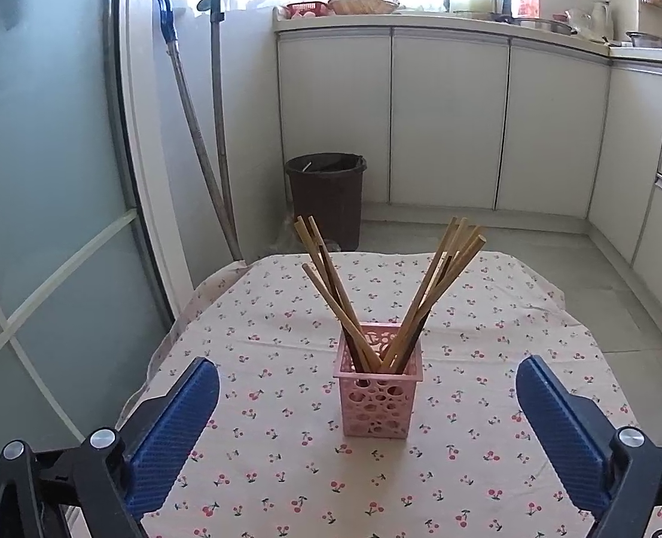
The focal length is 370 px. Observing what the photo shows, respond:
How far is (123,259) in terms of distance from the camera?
0.439 m

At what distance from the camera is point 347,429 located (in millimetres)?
356

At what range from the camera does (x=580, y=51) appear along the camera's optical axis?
0.889 meters

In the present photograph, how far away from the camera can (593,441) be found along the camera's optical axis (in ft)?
0.198

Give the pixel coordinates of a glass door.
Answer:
[11, 168]

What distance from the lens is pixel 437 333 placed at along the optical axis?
48.0cm

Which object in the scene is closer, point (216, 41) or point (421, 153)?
point (216, 41)

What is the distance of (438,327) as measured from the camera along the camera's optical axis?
48.8 centimetres

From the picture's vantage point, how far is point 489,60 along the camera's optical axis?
1.004 metres

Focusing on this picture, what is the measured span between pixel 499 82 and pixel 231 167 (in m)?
0.907

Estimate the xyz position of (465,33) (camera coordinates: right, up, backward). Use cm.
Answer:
(42.5, 78.1, -97.5)

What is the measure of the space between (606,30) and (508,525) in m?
1.895

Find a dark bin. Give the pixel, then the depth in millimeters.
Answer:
(326, 195), 1084 millimeters

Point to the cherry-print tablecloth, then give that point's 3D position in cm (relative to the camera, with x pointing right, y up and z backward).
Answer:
(310, 497), at (-2.4, -21.5, -30.0)

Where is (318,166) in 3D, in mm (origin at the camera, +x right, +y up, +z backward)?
(-47, 355, -1248)

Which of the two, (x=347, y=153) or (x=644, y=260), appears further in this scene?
(x=347, y=153)

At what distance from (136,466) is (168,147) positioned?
0.696 m

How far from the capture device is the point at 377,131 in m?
1.222

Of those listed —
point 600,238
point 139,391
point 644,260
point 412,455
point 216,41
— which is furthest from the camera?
point 600,238

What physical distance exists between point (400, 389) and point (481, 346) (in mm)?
198

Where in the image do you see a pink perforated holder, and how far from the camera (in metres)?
[379, 396], 0.320 metres
